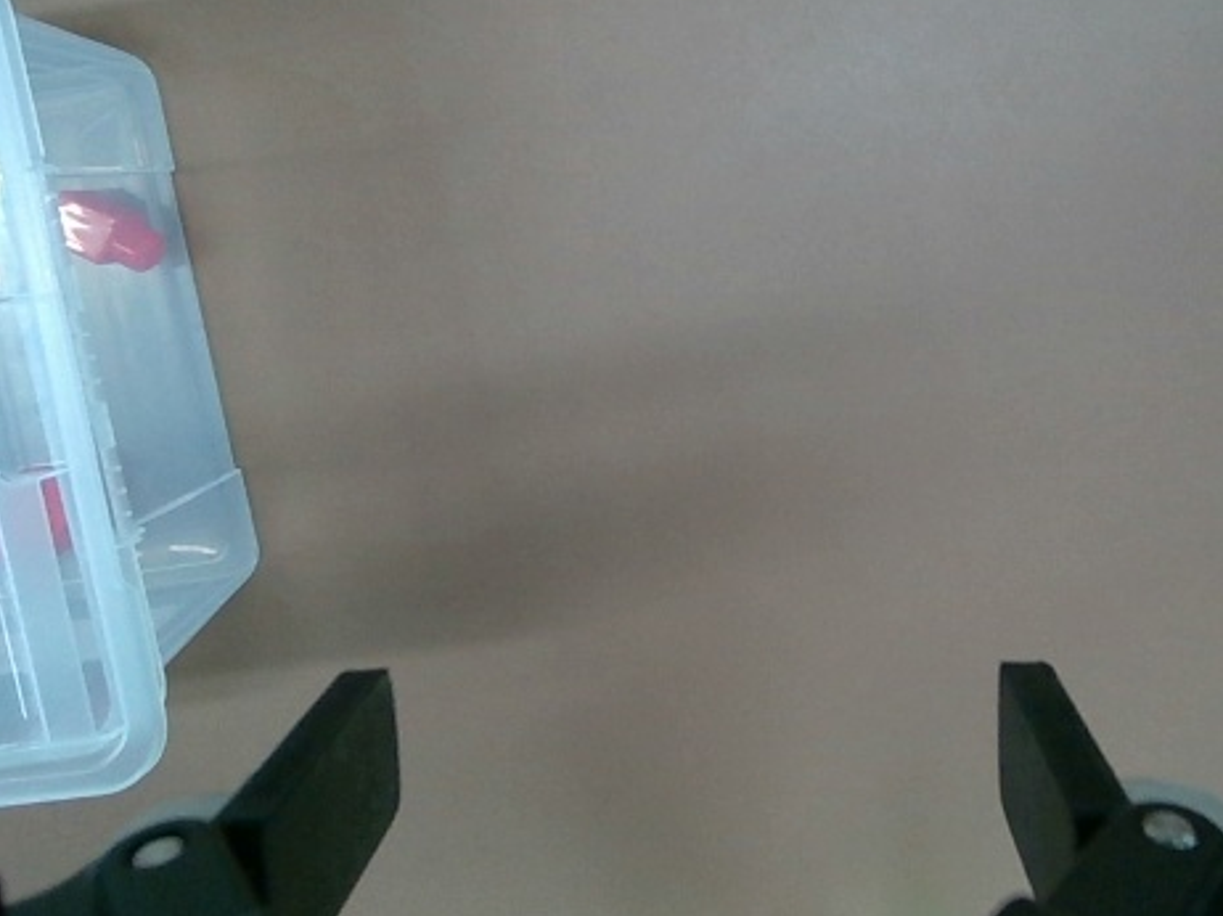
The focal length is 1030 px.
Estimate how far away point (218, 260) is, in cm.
62.8
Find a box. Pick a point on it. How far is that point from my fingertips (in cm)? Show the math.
Where the fingertips would meet: pixel (699, 684), depth ~ 16.4 cm
Box: pixel (80, 504), depth ~ 44.0 cm
Forward = object depth - fingertip depth = 44.0 - 16.4 = 27.6 cm
Right of the fingertips ~ -28.7 cm
Down from the fingertips ~ 2.4 cm
Distance = sqrt(forward**2 + right**2 + down**2) = sqrt(27.6**2 + (-28.7)**2 + 2.4**2) = 39.9 cm
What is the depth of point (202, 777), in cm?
67.5
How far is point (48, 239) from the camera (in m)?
0.43
